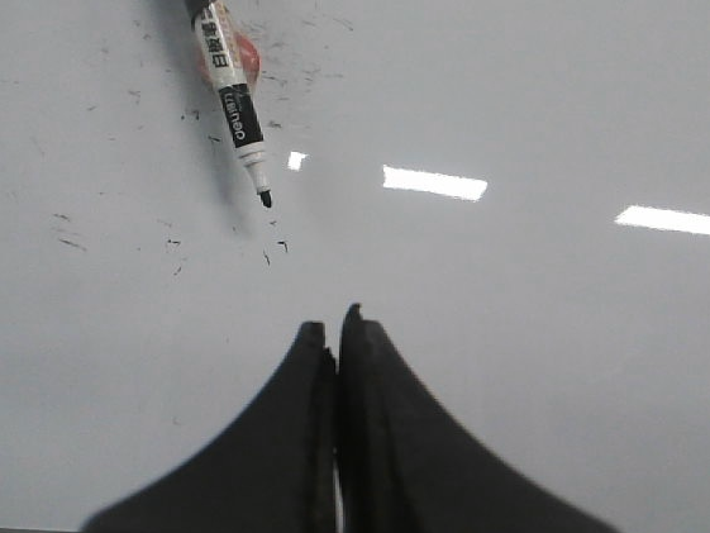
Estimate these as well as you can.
<question>Compute the depth of the surface at (x=96, y=353) in camera coordinates. [inches]</question>
<answer>The depth is 12.1 inches.</answer>
<question>does the surface at (x=520, y=37) sit further than 10 inches away from the lens</question>
<answer>Yes.</answer>
<question>What's the depth to the surface at (x=311, y=432), in inches?</question>
<answer>3.4 inches, roughly.</answer>
<question>I'm wondering how far the surface at (x=96, y=353) is from the surface at (x=448, y=91). [inches]</question>
<answer>Somewhere around 8.8 inches.</answer>
<question>depth of the surface at (x=448, y=91)
[inches]</question>
<answer>That's 12.8 inches.</answer>
<question>distance from camera to the surface at (x=362, y=255), in inches?</question>
<answer>Roughly 12.9 inches.</answer>
<question>Tell me how far into the scene the surface at (x=328, y=165) sits, measured from the camera. [inches]</question>
<answer>The depth is 12.5 inches.</answer>
<question>Depth to the surface at (x=399, y=294), please. [inches]</question>
<answer>Its depth is about 13.1 inches.</answer>
